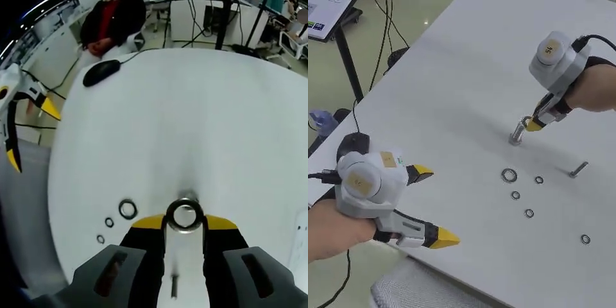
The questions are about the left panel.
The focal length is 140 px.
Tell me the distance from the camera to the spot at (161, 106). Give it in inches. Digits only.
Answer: 9.7
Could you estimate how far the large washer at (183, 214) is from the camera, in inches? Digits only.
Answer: 7.5
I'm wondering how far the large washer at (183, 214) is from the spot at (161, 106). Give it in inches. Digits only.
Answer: 7.6
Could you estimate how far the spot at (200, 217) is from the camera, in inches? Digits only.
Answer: 4.5
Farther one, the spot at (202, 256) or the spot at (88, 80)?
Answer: spot at (88, 80)
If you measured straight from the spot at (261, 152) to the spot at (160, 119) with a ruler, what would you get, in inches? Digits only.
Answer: 7.7
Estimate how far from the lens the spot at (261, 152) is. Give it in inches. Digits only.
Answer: 7.4
